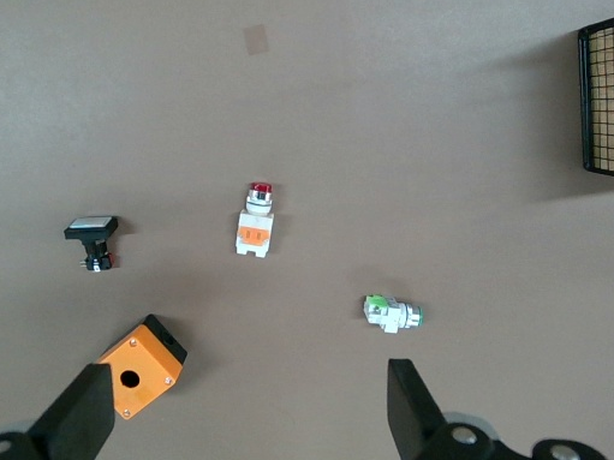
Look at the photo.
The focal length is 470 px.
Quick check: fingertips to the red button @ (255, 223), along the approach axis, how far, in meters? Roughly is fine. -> Close to 0.36 m.
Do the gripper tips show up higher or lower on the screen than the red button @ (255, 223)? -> In the picture, the gripper tips appear lower than the red button @ (255, 223).
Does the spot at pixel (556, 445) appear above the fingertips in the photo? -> No.
